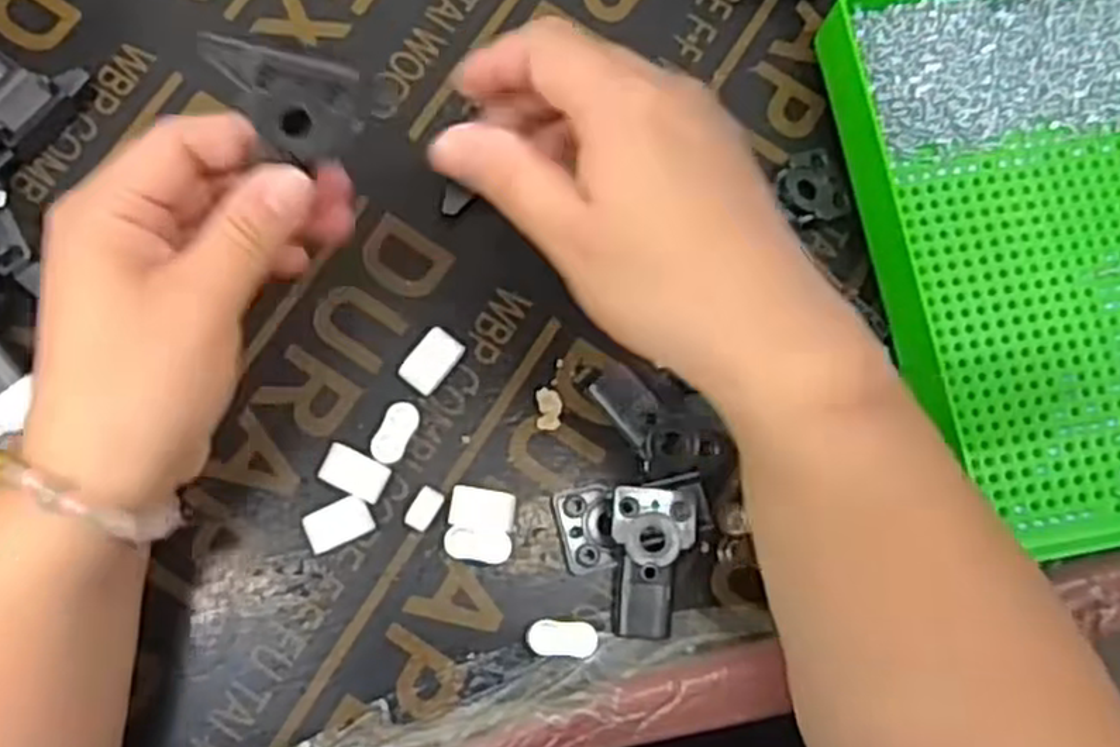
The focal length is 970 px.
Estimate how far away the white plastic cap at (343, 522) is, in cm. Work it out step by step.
Endpoints: (306, 539), (370, 510)
Real size: about 2.8 cm
Apparent size = sqrt((370 - 306)^2 + (539 - 510)^2) = 70 px
Depth = focal length * real size / apparent size = 970 * 2.8 / 70 = 38.8 cm
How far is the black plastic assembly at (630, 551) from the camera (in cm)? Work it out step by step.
Endpoints: (629, 485), (629, 640)
Real size: about 6.2 cm
Apparent size = 640 - 485 = 155 px
Depth = focal length * real size / apparent size = 970 * 6.2 / 155 = 38.8 cm
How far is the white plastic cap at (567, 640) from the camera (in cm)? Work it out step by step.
Endpoints: (525, 637), (599, 642)
Real size: about 2.9 cm
Apparent size = sqrt((599 - 525)^2 + (642 - 637)^2) = 74 px
Depth = focal length * real size / apparent size = 970 * 2.9 / 74 = 38.0 cm
